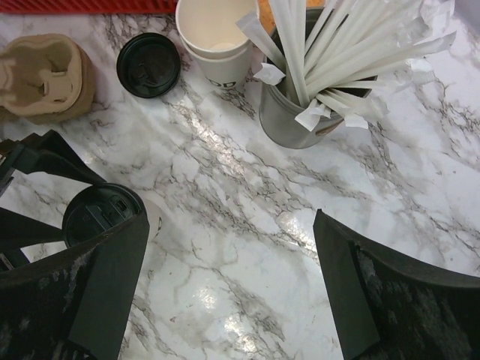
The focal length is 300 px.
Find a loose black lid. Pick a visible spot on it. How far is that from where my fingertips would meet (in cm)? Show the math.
Where the fingertips would meet: at (230, 220), depth ≈ 14.9 cm
Loose black lid: at (148, 65), depth ≈ 42.2 cm
Ahead = object depth - fingertip depth = 42.2 - 14.9 = 27.3 cm
Right of the fingertips ≈ -12.9 cm
Down from the fingertips ≈ -18.7 cm
Straight-line distance = √(ahead² + right² + down²) = √(27.3² + (-12.9)² + (-18.7)²) = 35.5 cm
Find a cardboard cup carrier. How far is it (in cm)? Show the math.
Pixel: (45, 75)
Opposite edges: (47, 34), (47, 119)
Apparent size = 119 - 34 = 85 px
True size ≈ 10.8 cm
Depth = focal length · true size / apparent size = 300 · 10.8 / 85 = 38.1 cm
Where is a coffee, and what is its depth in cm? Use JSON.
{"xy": [94, 214], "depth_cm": 30.1}
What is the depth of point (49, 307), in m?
0.074
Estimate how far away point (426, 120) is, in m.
0.417
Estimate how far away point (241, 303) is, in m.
0.403
